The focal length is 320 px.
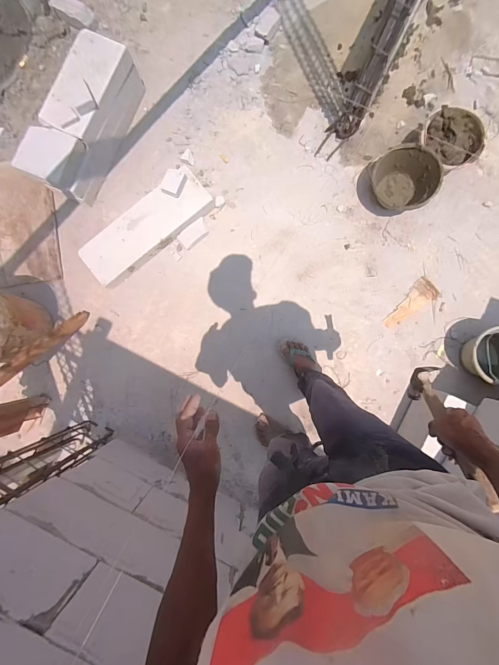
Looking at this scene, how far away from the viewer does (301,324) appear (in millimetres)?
1372

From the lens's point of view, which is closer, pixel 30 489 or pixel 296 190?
pixel 30 489

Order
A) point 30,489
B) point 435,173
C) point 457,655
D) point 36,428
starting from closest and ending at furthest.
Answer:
point 457,655 < point 30,489 < point 435,173 < point 36,428

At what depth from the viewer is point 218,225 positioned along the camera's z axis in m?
1.38

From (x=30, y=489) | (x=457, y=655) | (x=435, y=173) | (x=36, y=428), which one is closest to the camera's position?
(x=457, y=655)

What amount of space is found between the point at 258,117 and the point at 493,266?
119.2 centimetres

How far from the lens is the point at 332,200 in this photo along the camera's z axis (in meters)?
1.39

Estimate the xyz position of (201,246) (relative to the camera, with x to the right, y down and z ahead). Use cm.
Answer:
(-20.7, -36.9, 137.9)

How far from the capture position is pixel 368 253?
1386 mm

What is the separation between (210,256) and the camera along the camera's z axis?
54.51 inches

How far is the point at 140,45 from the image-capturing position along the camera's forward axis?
1.38 m

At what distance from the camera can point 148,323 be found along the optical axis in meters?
1.37

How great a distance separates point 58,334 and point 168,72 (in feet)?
3.95

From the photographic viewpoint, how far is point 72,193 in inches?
50.71

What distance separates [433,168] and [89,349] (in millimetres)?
1564

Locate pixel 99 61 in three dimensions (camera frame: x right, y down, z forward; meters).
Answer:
(-0.541, -0.978, 1.165)

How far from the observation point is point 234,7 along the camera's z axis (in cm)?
138.6

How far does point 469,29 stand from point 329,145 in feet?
2.47

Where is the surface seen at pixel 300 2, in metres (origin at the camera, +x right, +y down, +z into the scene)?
(0.220, -1.434, 1.399)

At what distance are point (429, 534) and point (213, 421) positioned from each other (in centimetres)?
36.9

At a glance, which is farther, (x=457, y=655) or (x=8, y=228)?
(x=8, y=228)

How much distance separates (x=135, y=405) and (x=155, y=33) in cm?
158.6
